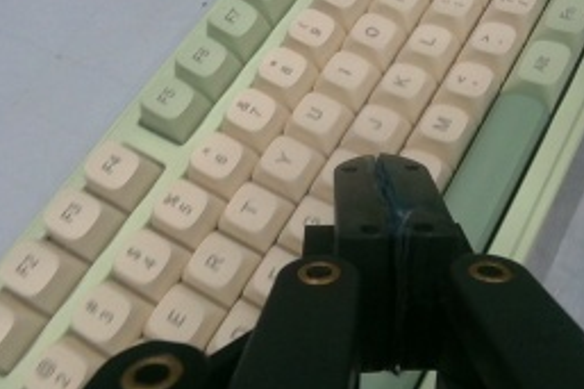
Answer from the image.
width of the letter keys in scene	17 mm
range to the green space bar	149 mm
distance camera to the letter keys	157 mm
